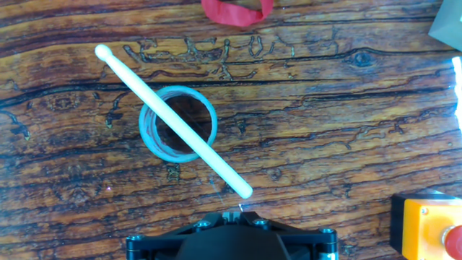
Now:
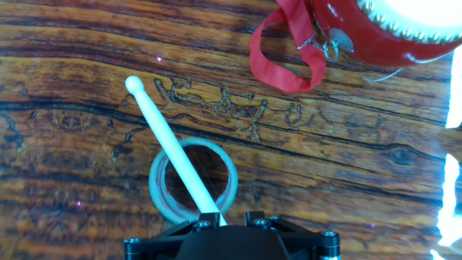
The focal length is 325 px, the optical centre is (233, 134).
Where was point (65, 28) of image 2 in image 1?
[33, 21]
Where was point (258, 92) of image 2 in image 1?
[218, 34]
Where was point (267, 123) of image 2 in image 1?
[234, 60]
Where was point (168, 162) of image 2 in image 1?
[156, 117]
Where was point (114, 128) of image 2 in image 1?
[101, 99]
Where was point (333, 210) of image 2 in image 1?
[311, 123]
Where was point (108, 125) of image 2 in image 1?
[95, 97]
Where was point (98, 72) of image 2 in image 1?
[73, 53]
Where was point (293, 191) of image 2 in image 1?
[272, 115]
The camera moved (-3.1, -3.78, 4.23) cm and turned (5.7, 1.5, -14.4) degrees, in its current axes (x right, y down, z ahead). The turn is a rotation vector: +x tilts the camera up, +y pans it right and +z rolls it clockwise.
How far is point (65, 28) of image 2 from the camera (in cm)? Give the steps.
Match in image 1: (33, 21)
Lens distortion: small
With the camera's turn undone = (33, 21) rotated by (-5.7, -1.5, 14.4) degrees = (59, 9)
Parallax in y = 9 − 28 = -19 px
Pixels from centre = 9 − 134 = -125 px
Depth = (focal length × move down − pixels from centre × move ahead) ÷ parallax = (325 × (-3.78) − (-125) × 4.23) ÷ (-19) = (-1228.5 − (-528.75)) ÷ (-19) = -699.75 ÷ (-19) = 36.8 cm
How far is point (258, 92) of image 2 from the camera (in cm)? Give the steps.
Match in image 1: (218, 34)
Lens distortion: small
With the camera's turn undone = (218, 34) rotated by (-5.7, -1.5, 14.4) degrees = (231, 66)
Parallax in x = 231 − 258 = -27 px
Pixels from centre = 231 − 233 = -2 px
Depth = (focal length × move right − pixels from centre × move ahead) ÷ parallax = (325 × (-3.1) − (-2) × 4.23) ÷ (-27) = (-1007.5 − (-8.46)) ÷ (-27) = -999.04 ÷ (-27) = 37.0 cm
